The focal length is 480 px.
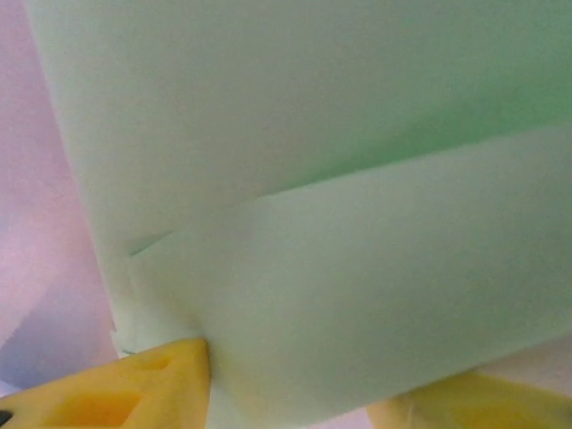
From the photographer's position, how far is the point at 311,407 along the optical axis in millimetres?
88

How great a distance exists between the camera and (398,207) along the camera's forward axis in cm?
6.3

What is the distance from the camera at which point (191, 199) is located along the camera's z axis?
71mm

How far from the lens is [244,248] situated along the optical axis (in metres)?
0.071

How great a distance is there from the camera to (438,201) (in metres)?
0.061

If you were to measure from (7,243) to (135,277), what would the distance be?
1.00 inches

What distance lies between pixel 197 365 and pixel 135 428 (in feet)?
0.073

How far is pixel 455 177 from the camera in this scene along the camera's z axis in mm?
60

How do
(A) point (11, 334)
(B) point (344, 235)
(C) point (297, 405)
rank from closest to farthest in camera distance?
(B) point (344, 235)
(C) point (297, 405)
(A) point (11, 334)

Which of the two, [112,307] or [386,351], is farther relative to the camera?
[112,307]

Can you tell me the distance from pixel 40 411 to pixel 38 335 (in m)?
0.058

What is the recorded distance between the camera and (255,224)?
0.225 ft

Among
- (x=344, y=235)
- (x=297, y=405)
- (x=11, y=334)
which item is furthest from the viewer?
(x=11, y=334)

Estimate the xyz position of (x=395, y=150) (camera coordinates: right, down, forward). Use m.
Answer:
(0.014, -0.008, 0.061)

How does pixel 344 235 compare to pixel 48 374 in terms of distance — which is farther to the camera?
pixel 48 374

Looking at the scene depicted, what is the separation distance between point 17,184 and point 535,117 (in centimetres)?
7.6

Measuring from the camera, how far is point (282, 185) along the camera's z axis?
65mm

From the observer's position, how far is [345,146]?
6.1cm

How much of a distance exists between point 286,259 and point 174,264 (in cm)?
2.1

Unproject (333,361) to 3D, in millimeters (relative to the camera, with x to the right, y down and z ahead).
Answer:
(8, 24, 79)

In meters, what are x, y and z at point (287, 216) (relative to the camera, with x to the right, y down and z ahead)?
(0.000, 0.000, 0.067)
